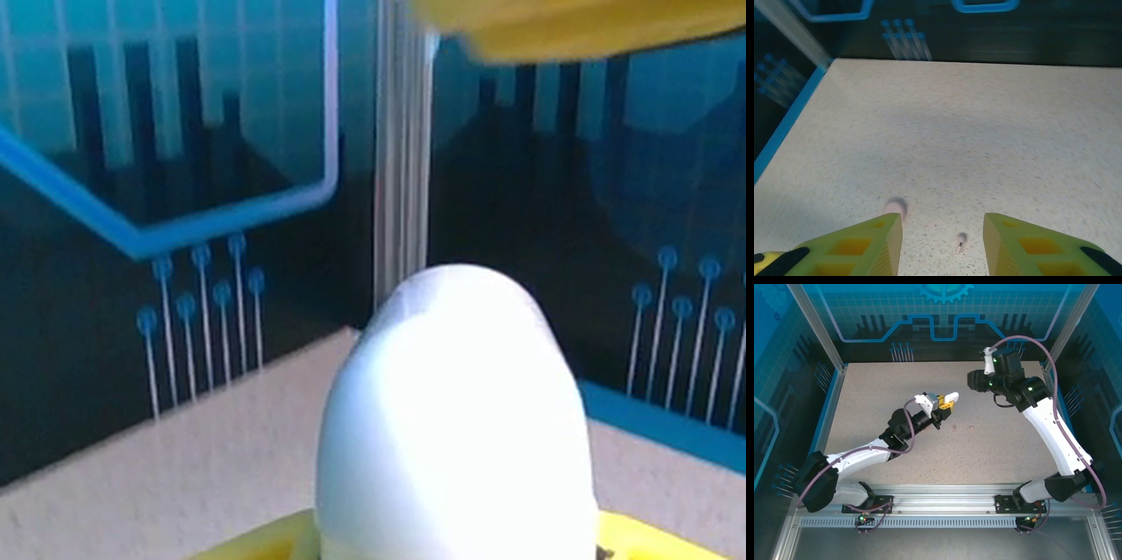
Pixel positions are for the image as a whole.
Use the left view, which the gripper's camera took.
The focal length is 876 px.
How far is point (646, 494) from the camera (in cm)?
62.3
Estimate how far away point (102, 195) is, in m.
0.62
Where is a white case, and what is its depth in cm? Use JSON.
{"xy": [455, 527], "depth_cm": 5.9}
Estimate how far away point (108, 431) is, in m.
0.66
